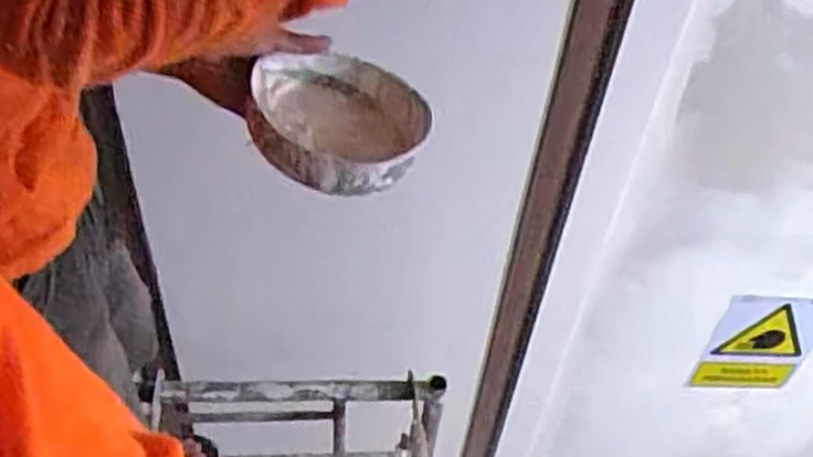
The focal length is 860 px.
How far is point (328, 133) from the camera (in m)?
0.781
